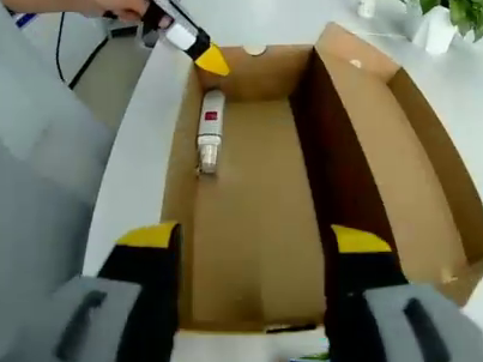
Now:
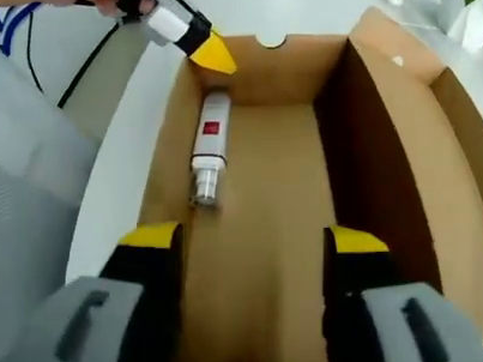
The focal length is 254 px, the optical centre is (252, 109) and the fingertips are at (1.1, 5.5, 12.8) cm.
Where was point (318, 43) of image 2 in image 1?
[291, 52]
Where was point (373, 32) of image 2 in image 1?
[333, 43]
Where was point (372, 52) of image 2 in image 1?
[333, 58]
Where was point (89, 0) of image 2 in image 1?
[115, 14]
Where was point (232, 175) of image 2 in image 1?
[227, 152]
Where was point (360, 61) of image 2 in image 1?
[323, 66]
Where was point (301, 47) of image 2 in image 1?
[278, 55]
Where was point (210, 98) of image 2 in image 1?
[209, 94]
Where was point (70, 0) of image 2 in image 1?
[100, 13]
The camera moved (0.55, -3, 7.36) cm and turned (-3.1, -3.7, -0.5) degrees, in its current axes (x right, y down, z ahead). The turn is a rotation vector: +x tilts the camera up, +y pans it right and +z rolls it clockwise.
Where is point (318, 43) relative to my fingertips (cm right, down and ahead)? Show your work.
Same point in image 1: (291, 52)
Lens distortion: too large to triangulate
Estimated depth ≈ 23.4 cm
Right of the camera ≈ 6.3 cm
Down from the camera ≈ -6.4 cm
Offset = (right, down, depth) − fingertips = (6.3, -6.4, 23.4) − (1.1, 5.5, 12.8) = (5.2, -11.9, 10.6) cm
Between the fingers? no
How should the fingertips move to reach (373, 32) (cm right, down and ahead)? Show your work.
Same point in image 1: (333, 43)
Lens distortion: too large to triangulate
Estimated depth ≈ 22.8 cm
Right of the camera ≈ 12.2 cm
Down from the camera ≈ -7.8 cm
Offset = (right, down, depth) − fingertips = (12.2, -7.8, 22.8) − (1.1, 5.5, 12.8) = (11.1, -13.3, 10.0) cm
Between the fingers? no
